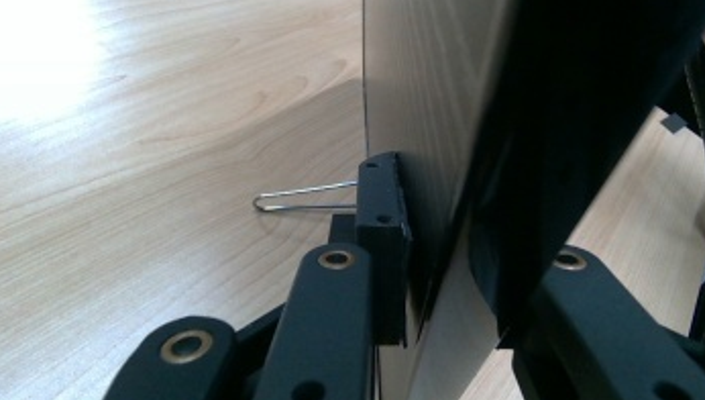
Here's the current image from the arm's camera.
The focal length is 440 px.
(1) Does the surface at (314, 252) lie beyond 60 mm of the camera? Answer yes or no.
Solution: Yes.
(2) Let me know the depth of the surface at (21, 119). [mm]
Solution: 268 mm.
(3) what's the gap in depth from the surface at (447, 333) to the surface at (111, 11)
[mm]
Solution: 268 mm.
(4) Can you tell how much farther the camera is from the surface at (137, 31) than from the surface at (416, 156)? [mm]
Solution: 254 mm.
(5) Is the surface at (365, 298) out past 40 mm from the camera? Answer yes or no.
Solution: Yes.
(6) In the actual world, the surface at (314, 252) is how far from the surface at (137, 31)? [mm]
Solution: 333 mm.
